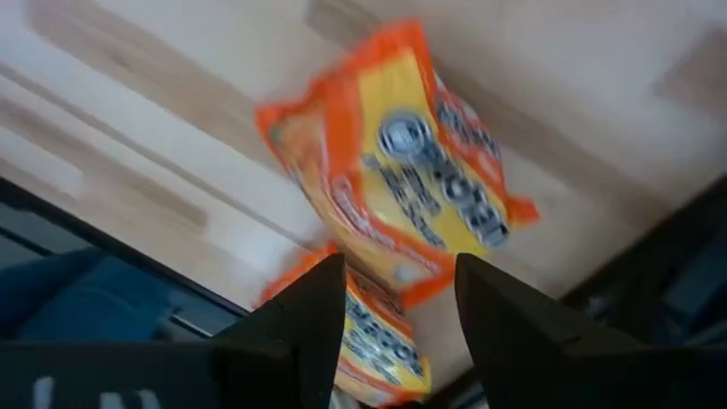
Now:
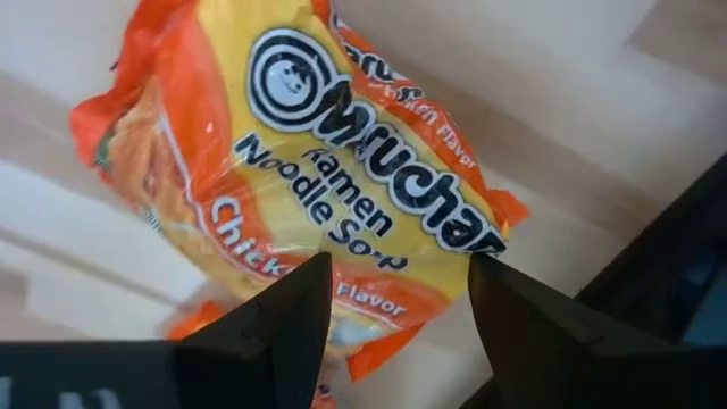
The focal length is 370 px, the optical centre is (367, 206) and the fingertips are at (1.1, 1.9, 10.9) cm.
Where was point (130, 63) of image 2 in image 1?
[310, 95]
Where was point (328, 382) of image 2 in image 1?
[397, 306]
